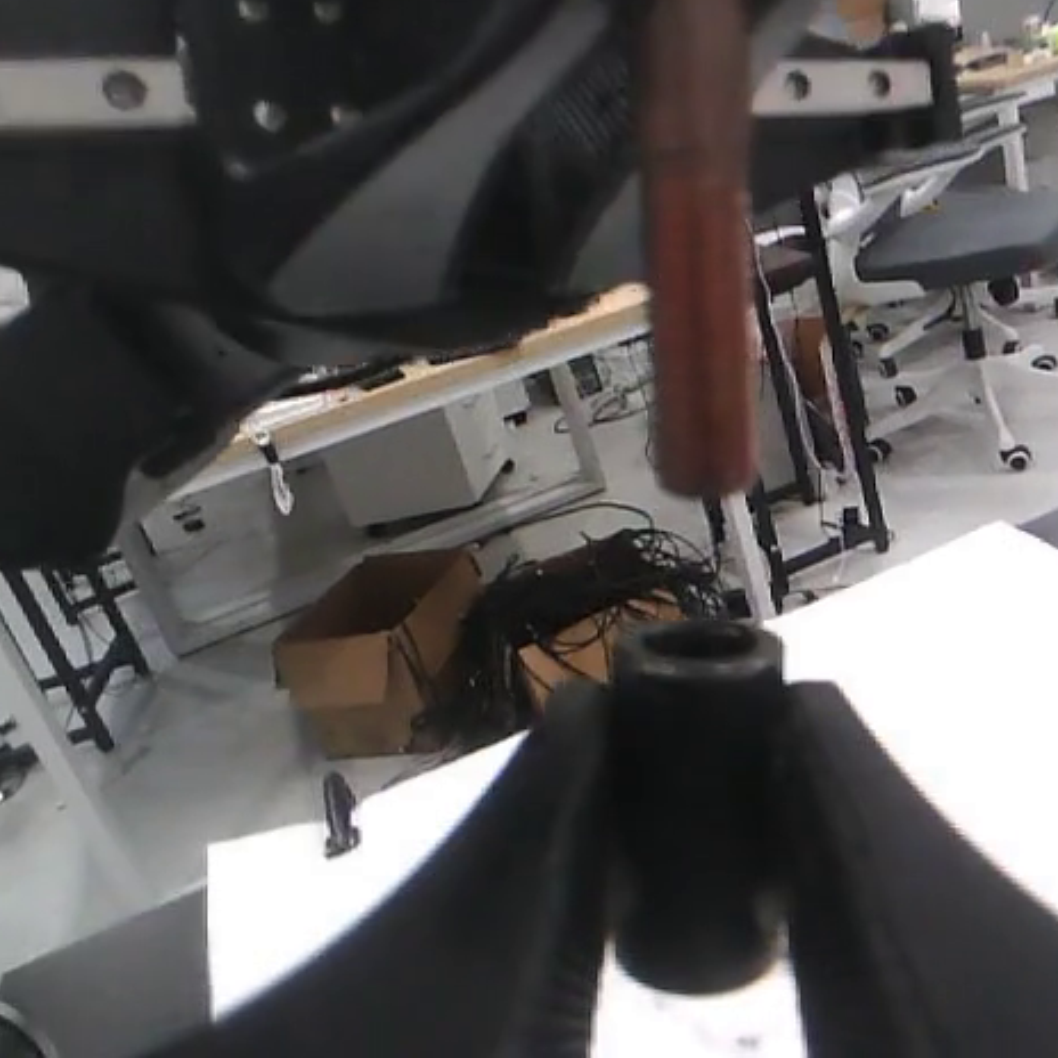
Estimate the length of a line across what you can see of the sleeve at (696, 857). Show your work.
True size ≈ 3.5 cm
Edge pixels: (696, 619), (696, 995)
Size in pixels = 995 - 619 = 376 px
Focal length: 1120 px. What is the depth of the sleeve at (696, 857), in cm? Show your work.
Depth = focal length * true size / size in pixels = 1120 * 3.5 / 376 = 10.4 cm
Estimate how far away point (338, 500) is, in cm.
324.8
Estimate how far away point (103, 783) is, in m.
2.250
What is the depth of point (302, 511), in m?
3.300
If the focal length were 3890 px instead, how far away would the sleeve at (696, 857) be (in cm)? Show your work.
Depth = focal length * true size / size in pixels = 3890 * 3.5 / 376 = 36.2 cm
